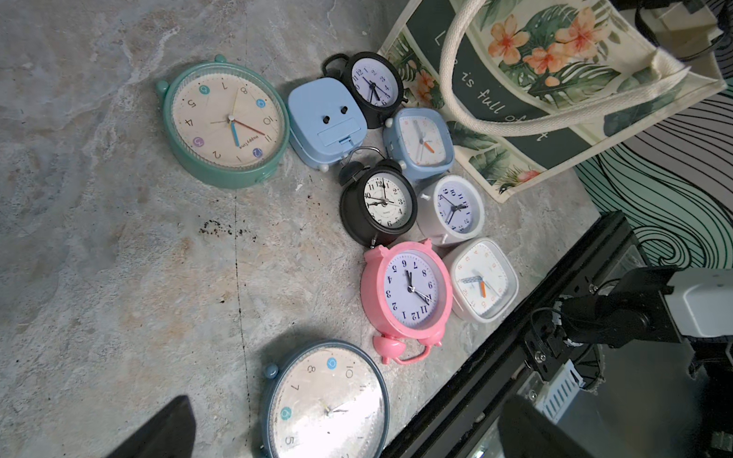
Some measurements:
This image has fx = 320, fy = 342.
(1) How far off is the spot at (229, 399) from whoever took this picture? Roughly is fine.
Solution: Depth: 29 centimetres.
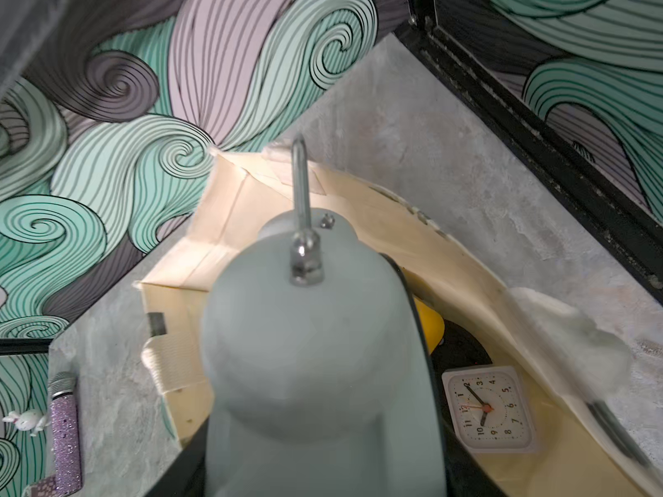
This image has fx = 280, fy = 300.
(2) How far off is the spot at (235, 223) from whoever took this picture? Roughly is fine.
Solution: Depth: 22 centimetres.
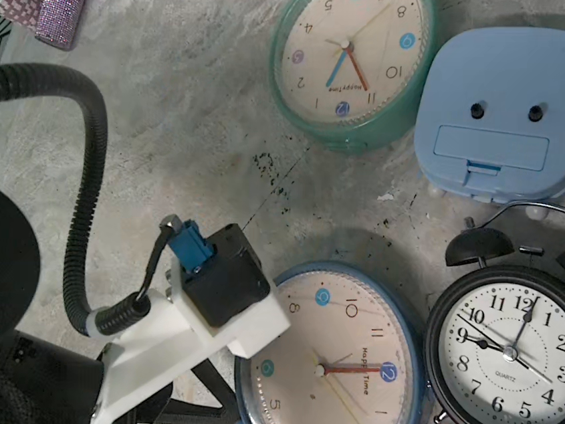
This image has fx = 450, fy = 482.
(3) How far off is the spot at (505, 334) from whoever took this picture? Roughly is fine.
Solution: Depth: 22 centimetres.
